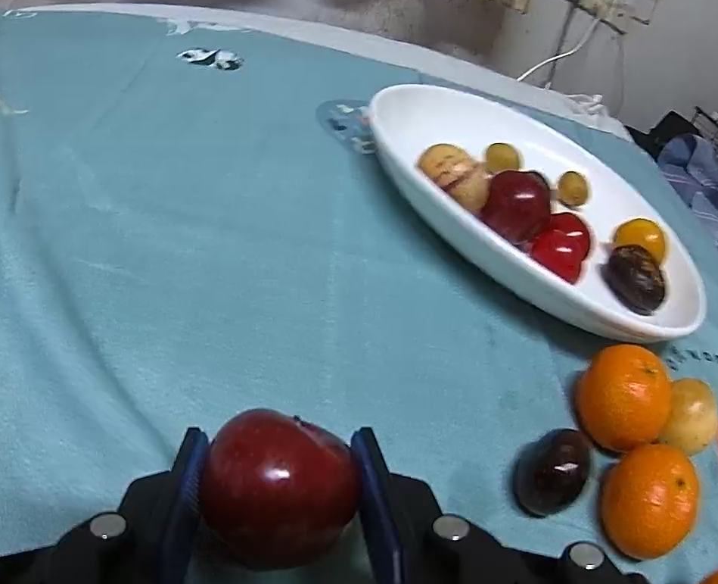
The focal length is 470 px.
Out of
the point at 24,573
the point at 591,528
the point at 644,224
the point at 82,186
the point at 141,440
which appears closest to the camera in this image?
the point at 24,573

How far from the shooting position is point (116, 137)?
22.1cm

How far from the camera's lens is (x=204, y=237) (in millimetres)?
186

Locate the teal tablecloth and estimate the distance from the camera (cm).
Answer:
[50,263], 14.6 cm

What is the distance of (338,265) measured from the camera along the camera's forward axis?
0.198 meters

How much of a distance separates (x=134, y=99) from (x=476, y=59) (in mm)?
1007

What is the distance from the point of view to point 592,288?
0.252m

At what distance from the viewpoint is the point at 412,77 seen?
45.0cm

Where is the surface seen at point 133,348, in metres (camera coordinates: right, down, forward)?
(-0.073, 0.018, 0.138)

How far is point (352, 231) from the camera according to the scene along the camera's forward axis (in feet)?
0.720

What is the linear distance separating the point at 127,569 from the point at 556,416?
0.168m

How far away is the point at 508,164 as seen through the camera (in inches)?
11.79

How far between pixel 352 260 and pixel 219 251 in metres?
0.057

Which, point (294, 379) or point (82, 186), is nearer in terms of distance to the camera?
point (294, 379)

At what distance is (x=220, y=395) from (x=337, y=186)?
143 millimetres

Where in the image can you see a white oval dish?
(437, 103)

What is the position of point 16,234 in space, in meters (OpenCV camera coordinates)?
(-0.133, -0.025, 0.146)

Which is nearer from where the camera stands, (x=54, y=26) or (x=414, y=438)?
(x=414, y=438)

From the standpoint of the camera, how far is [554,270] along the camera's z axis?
0.218 m

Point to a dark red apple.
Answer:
(278, 499)
